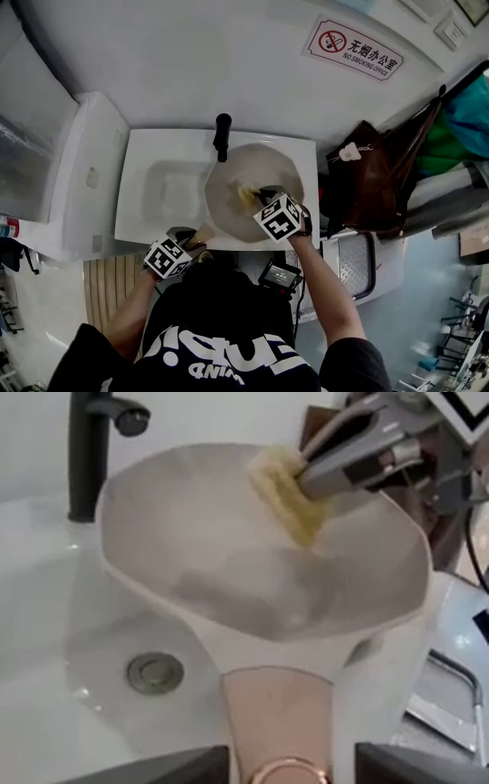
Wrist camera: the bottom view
Seen from the camera, the spot at (190, 442) lies at a depth of 0.436 metres.
The real-world distance between the spot at (443, 505) and the spot at (51, 724) is approximately 0.403 metres.
The distance from the camera to the drain at (154, 674) is 0.293 metres.
The image puts the spot at (443, 505) at a depth of 0.208 metres.
The real-world distance between the spot at (167, 625) and the drain at (154, 674) is approximately 0.075 metres.
The camera depth at the spot at (167, 625) is 0.353 metres.
The spot at (68, 655) and the spot at (190, 442) are 0.355 metres apart.
